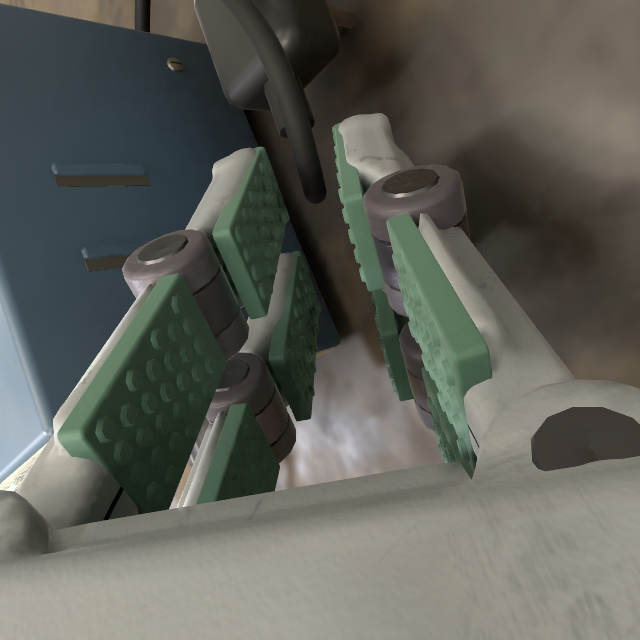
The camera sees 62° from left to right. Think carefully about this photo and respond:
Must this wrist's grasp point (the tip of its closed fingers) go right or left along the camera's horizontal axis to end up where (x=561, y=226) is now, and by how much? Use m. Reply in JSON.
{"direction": "right", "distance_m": 0.062}

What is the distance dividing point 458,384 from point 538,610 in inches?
1.04

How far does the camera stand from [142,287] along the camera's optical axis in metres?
0.088

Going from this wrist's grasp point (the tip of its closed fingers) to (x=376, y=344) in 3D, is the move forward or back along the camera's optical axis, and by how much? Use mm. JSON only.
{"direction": "forward", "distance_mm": 64}

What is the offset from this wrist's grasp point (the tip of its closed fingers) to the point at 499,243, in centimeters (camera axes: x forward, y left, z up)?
(2.3, -5.0, 0.7)

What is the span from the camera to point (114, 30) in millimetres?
180

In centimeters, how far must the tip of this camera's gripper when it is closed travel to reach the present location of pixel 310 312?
2.0

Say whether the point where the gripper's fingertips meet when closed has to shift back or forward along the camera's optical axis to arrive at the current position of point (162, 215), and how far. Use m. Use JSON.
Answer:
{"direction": "forward", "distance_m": 0.035}

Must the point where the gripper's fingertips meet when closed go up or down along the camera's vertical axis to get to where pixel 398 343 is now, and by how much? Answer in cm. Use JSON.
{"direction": "down", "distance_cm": 2.0}

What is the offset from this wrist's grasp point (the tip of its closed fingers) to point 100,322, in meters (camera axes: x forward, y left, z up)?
(0.011, 0.059, -0.016)

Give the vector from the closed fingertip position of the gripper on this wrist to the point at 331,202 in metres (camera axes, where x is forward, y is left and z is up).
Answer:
(0.066, -0.003, 0.028)

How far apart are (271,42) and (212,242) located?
54mm

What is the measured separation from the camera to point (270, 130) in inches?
8.27

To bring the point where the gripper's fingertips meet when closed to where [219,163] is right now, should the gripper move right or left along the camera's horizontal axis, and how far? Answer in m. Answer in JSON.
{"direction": "left", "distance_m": 0.025}

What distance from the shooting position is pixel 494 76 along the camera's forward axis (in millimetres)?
144

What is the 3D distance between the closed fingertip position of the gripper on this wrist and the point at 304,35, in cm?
6.2

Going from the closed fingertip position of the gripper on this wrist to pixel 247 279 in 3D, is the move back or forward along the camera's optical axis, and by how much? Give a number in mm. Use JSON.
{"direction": "back", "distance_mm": 29}

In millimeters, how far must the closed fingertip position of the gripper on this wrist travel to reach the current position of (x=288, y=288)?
12

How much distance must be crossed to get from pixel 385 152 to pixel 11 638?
0.092 m

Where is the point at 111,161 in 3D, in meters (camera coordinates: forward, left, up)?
(0.160, 0.063, 0.048)
